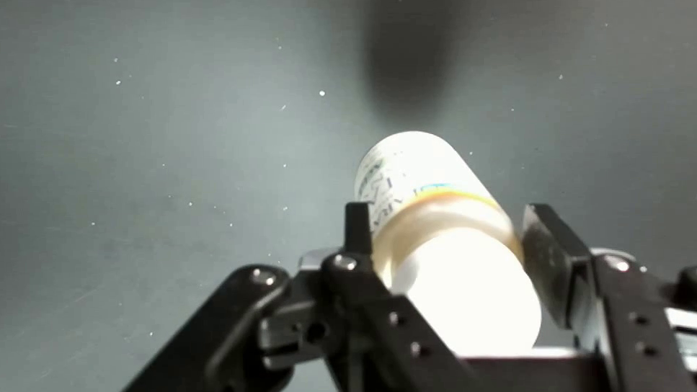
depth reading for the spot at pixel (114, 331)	37 centimetres
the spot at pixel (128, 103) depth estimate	32 centimetres
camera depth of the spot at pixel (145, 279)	36 centimetres
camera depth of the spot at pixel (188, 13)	30 centimetres
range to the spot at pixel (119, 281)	36 centimetres
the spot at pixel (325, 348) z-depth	12 centimetres
